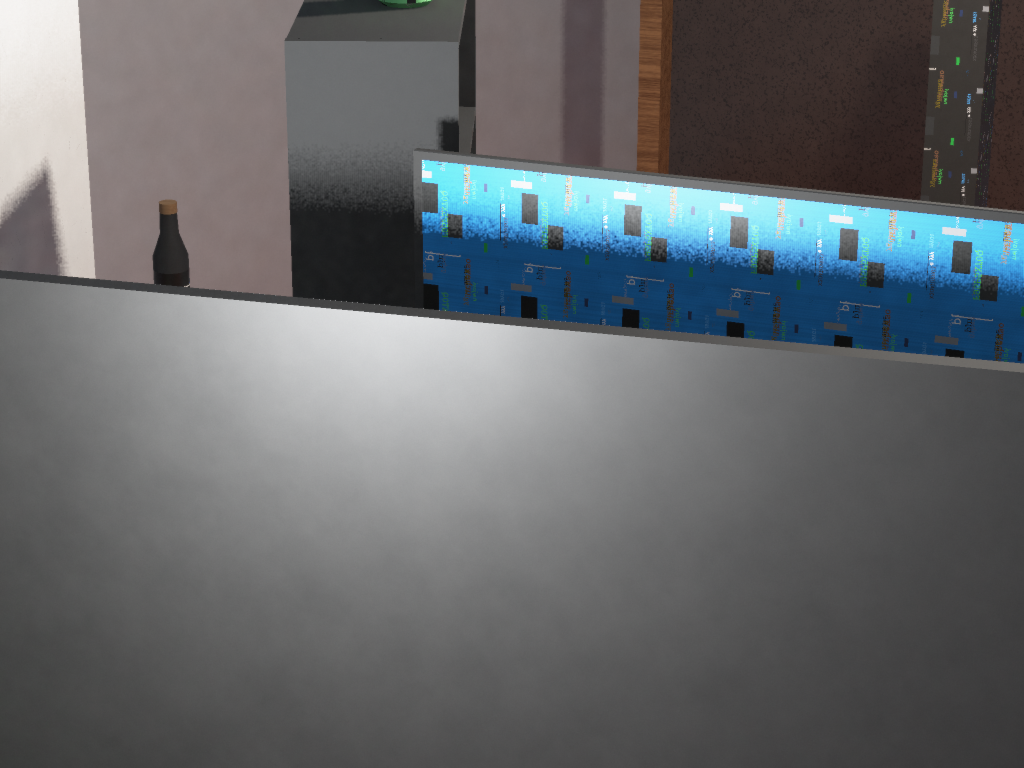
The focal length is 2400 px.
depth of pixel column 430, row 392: 2.0 meters
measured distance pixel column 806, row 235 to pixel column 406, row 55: 0.4 meters
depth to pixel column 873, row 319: 2.1 meters
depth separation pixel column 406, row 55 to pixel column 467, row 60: 0.5 meters
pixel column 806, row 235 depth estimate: 2.1 meters
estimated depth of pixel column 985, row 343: 2.1 meters
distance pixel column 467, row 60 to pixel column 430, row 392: 1.0 meters
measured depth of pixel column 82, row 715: 2.2 meters
